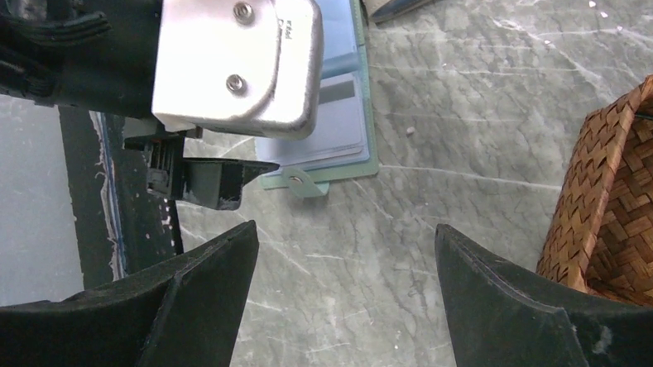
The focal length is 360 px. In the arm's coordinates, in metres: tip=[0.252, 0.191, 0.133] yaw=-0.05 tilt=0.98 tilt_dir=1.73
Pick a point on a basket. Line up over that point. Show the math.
Basket: pixel (617, 255)
Where the gripper would land: (399, 224)
Offset right in the picture ≈ 0.139 m
Offset up in the picture ≈ -0.019 m
Picture right, in the arm's axes = (cos(yaw), sin(yaw)) = (cos(-0.05), sin(-0.05)) = (0.999, -0.050)
Picture up, in the arm's axes = (-sin(yaw), cos(yaw)) = (0.050, 0.999)
Move = offset right · picture right + offset up · picture up = 0.139 · (0.999, -0.050) + (-0.019) · (0.050, 0.999) = (0.138, -0.026) m
Goal = tip + move = (0.252, 0.191) + (0.138, -0.026) = (0.390, 0.165) m
Distance to move = √(0.138² + (-0.026)²) = 0.140 m
Already lined up (within 0.02 m)? 0.140 ≥ 0.02, so no
